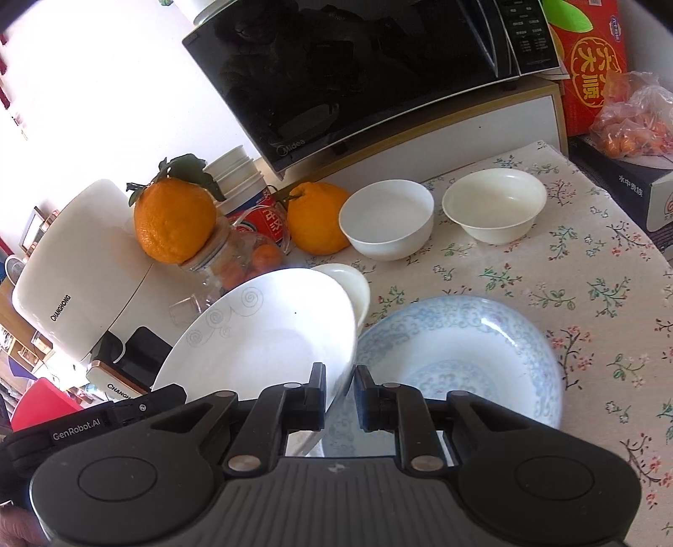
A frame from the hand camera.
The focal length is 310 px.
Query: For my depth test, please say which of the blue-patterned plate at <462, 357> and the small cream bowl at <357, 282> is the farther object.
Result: small cream bowl
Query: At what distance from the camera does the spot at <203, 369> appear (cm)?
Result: 20.2
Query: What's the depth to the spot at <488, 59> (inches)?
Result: 11.0
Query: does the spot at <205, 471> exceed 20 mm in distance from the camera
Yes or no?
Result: Yes.
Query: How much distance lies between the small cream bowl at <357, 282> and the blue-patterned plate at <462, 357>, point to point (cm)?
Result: 12.5
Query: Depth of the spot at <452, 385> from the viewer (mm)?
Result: 224
